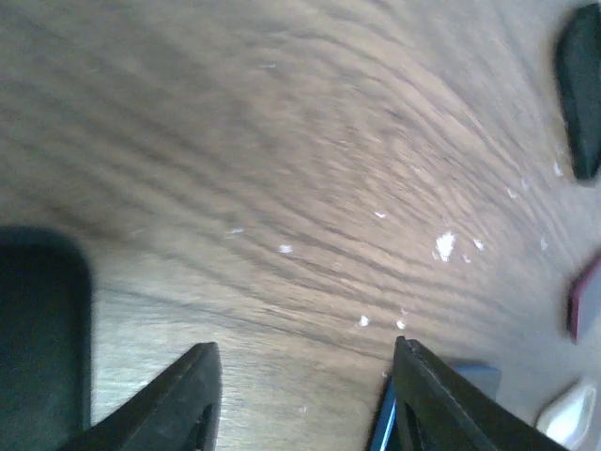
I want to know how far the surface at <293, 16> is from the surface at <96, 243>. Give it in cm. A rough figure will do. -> 11 cm
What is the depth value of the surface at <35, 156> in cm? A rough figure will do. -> 10 cm
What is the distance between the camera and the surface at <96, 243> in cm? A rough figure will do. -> 11 cm
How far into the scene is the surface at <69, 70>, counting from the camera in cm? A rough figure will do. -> 10 cm
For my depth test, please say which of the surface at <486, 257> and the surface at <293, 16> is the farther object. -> the surface at <486, 257>
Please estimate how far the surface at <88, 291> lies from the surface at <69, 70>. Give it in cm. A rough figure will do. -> 7 cm
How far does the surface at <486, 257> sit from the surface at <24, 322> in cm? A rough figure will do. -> 27 cm
